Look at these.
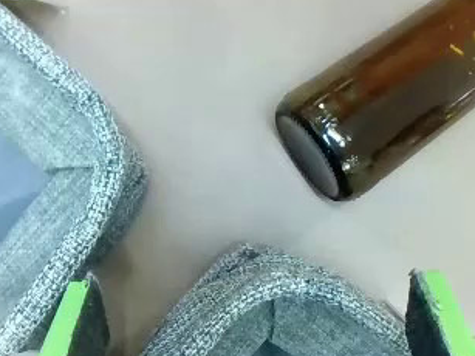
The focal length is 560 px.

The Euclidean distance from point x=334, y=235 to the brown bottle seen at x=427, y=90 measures 8 cm.
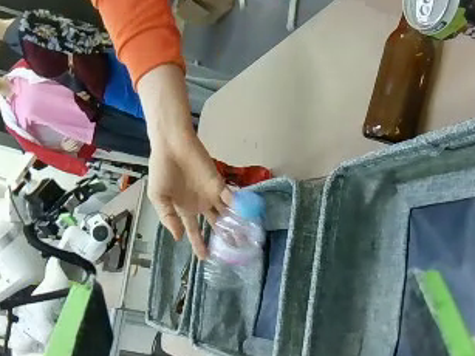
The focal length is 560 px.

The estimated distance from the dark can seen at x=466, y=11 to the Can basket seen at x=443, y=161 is 15 cm.
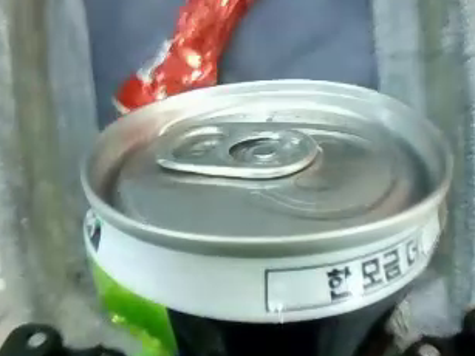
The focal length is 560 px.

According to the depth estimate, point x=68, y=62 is 30 cm from the camera.
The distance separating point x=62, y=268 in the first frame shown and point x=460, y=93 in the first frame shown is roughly 18 cm.
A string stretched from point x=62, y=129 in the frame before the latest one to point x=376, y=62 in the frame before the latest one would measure 244 cm.
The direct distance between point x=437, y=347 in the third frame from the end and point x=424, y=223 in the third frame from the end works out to 17 cm.
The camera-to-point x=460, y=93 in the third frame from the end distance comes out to 24 cm.
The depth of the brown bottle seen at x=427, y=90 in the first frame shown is 23 cm.
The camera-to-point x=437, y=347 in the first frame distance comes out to 11 cm.
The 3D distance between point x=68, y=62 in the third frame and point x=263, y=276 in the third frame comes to 24 cm.
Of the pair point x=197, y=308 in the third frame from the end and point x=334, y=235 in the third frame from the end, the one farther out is point x=334, y=235 in the third frame from the end.
